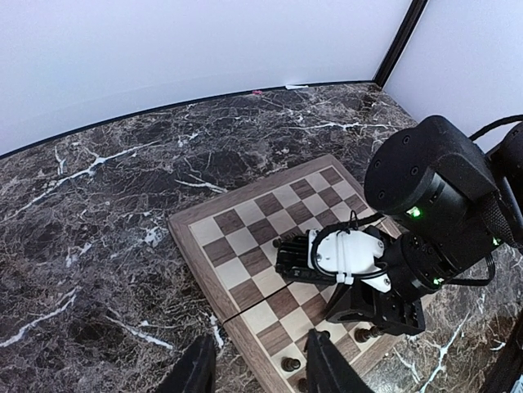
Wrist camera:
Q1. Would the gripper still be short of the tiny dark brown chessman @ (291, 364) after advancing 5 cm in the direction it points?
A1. yes

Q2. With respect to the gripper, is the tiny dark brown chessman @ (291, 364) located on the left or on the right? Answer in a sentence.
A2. The tiny dark brown chessman @ (291, 364) lies to the gripper's right.

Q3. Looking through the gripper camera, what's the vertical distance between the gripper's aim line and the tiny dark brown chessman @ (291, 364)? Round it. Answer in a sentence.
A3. Seen from the wrist camera, the tiny dark brown chessman @ (291, 364) sits off the gripper axis vertically, at 17 cm down.

